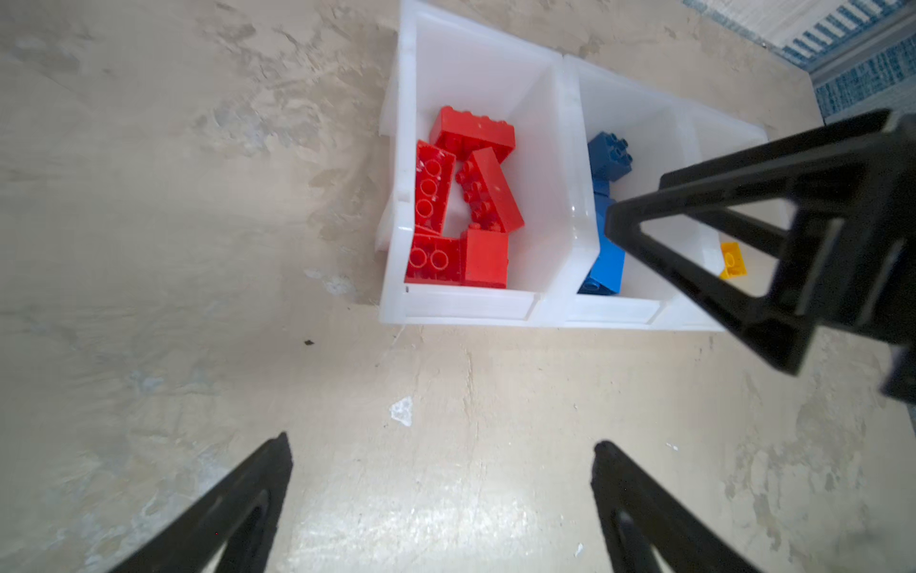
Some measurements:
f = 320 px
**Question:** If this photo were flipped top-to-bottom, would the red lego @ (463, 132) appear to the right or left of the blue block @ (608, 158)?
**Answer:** left

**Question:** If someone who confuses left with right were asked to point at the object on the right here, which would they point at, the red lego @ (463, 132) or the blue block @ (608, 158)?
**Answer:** the red lego

